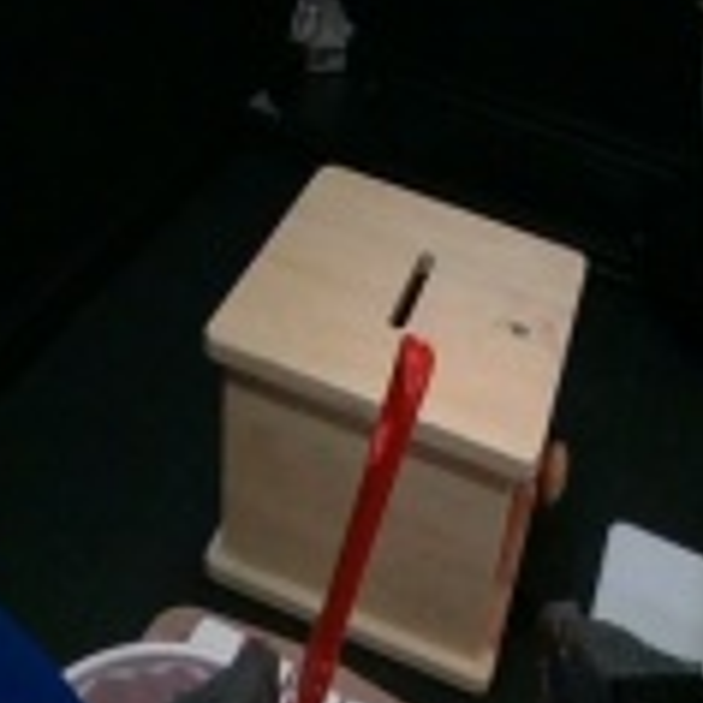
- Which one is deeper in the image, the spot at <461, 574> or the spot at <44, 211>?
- The spot at <44, 211>.
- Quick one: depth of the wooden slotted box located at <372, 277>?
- About 45.4 cm.
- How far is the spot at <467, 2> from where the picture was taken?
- It's about 85.7 cm away.
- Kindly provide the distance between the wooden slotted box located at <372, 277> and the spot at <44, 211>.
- They're about 23.2 cm apart.
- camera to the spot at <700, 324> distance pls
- 64.7 cm, roughly.
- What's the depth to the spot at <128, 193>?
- That's 65.8 cm.
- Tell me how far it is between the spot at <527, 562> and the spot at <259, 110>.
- Close to 42.1 cm.
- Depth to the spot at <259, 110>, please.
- Looks like 79.0 cm.
